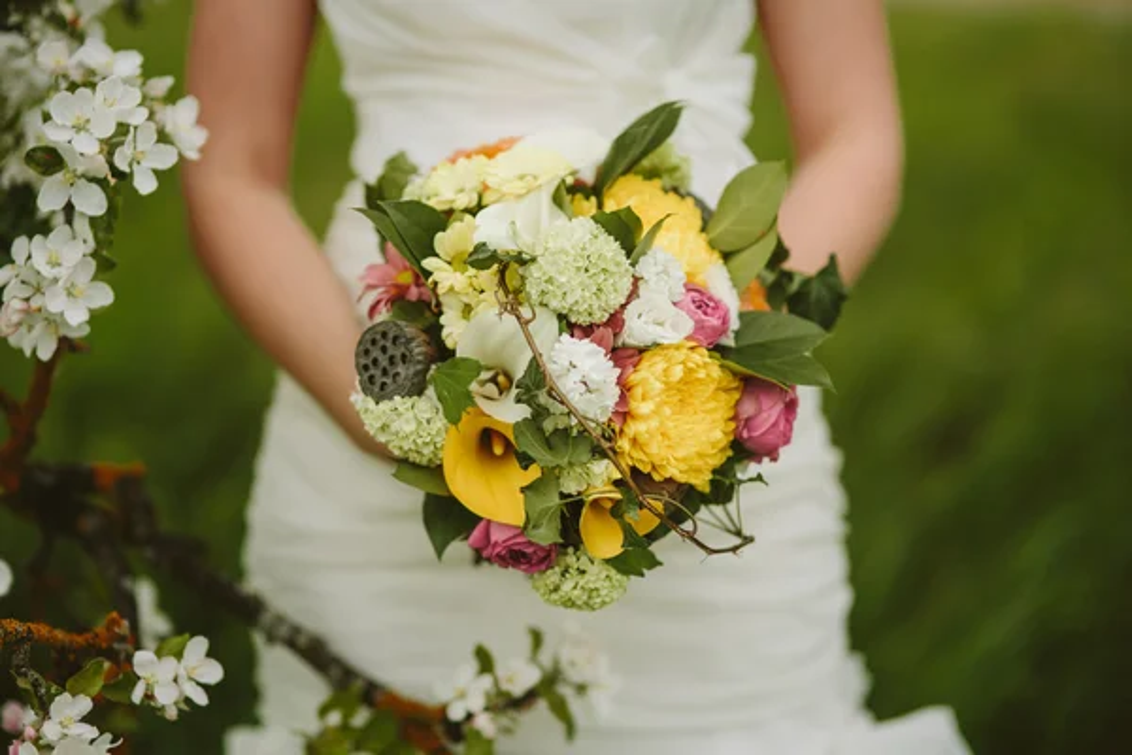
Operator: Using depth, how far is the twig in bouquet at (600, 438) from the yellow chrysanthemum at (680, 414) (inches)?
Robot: 2.2 inches
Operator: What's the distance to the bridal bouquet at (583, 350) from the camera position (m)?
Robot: 1.137 meters
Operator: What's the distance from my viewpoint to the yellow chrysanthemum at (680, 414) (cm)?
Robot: 116.7 centimeters
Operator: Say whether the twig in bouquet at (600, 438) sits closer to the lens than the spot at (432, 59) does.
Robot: yep
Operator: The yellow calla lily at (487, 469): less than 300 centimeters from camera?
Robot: yep
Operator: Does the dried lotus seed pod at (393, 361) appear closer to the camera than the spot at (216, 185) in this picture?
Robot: yep
